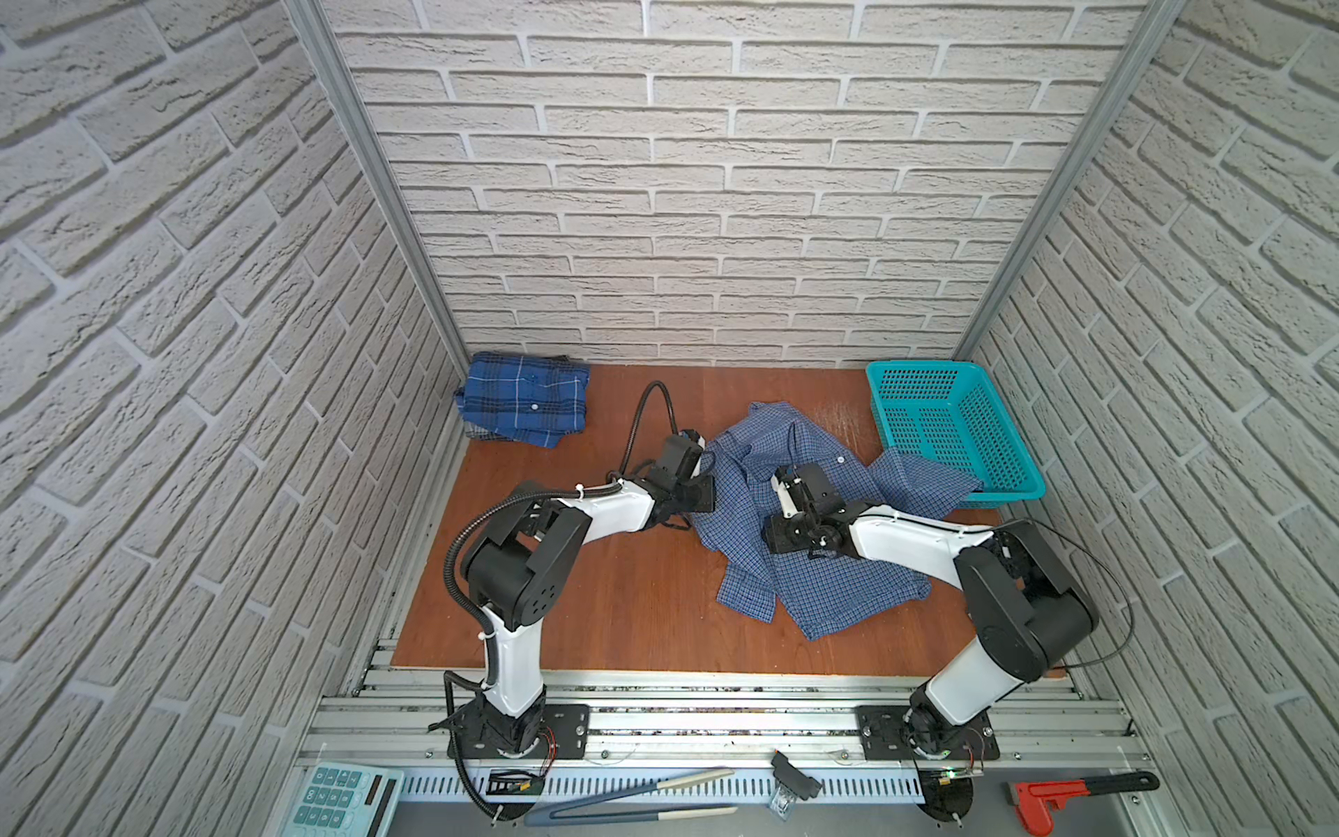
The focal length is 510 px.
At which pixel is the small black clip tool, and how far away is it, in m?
(806, 787), 0.697 m
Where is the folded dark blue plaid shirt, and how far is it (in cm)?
(498, 396), 105.3 cm
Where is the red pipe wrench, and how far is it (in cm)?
(1033, 798), 69.4 cm
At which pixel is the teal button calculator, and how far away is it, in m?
(333, 800), 0.677 m
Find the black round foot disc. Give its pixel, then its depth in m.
(946, 796), 0.718 m
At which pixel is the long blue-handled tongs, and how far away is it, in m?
(547, 817), 0.677 m
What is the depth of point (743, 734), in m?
0.769
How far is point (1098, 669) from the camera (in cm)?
84.1
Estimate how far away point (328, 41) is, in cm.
74.2
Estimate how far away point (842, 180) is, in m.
0.928
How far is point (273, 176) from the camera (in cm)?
67.0
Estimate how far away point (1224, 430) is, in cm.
63.5
